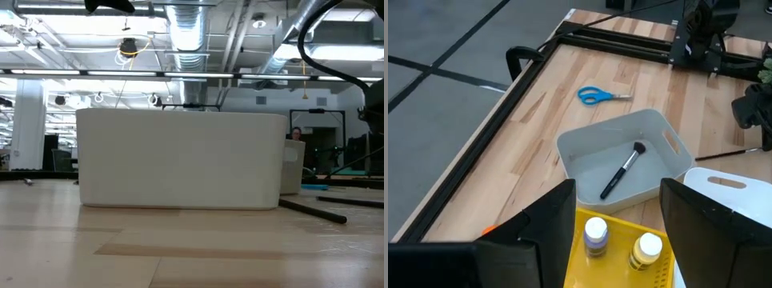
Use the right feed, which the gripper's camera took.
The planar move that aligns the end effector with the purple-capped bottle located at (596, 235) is 1 centimeter to the left and 15 centimeters down.
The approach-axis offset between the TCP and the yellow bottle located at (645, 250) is 15 centimeters.
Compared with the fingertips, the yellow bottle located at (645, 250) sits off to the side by 5 centimeters to the right.
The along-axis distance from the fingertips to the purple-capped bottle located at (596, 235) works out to 16 centimeters.
